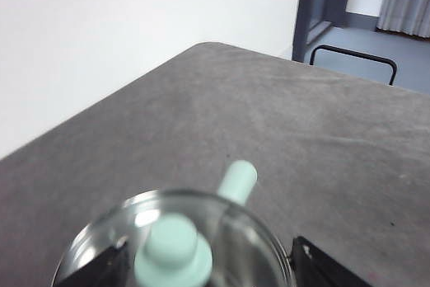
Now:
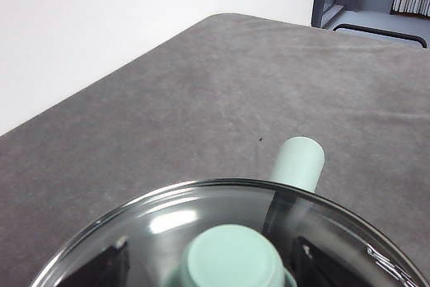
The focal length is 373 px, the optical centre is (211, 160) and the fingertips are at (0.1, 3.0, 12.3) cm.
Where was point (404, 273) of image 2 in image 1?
[281, 256]
